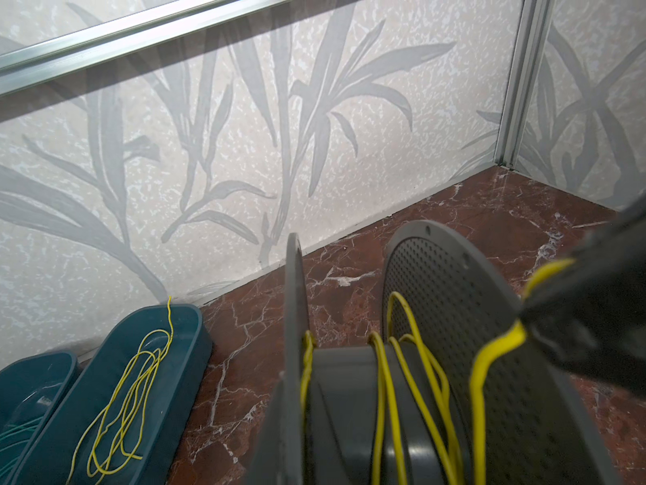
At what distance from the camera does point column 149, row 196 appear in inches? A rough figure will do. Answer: 16
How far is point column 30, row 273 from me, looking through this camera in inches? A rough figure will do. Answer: 15
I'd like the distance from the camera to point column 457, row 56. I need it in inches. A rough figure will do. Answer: 21
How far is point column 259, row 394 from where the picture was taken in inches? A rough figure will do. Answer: 14
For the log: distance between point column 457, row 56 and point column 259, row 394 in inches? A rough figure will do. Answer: 25
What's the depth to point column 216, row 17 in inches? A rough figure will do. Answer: 12
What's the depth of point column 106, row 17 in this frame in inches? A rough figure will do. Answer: 12
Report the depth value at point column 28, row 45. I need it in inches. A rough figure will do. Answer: 11
